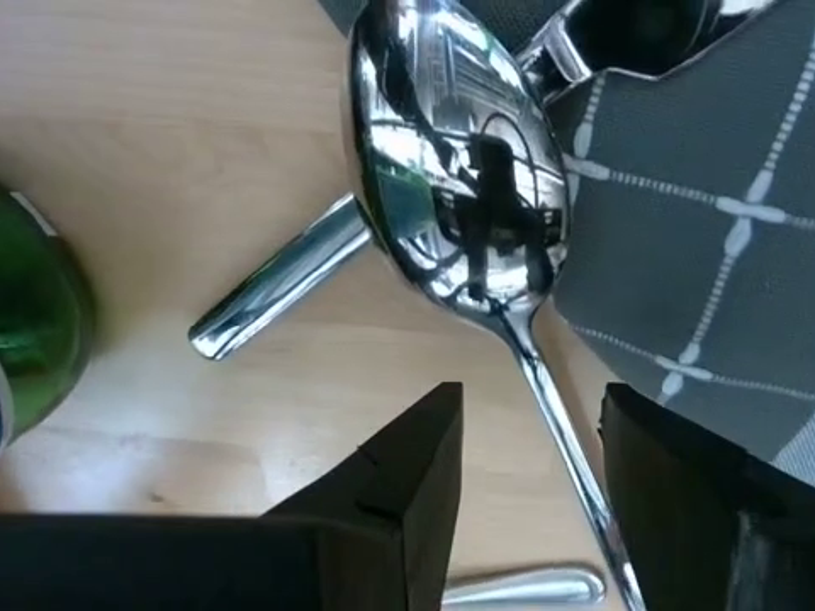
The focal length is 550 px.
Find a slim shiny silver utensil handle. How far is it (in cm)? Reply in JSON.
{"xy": [331, 240], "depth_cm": 11.7}
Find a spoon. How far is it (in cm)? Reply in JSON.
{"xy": [640, 39], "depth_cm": 8.7}
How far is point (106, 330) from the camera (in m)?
0.14
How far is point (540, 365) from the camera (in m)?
0.13
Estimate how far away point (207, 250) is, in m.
0.12
